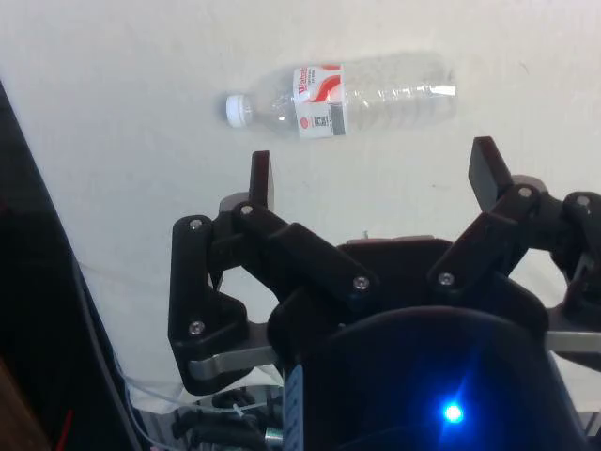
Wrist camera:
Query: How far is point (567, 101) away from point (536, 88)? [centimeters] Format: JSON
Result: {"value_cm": 3.9}
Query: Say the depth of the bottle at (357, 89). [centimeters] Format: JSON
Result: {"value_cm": 53.9}
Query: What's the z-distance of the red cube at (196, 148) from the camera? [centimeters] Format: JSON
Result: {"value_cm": null}
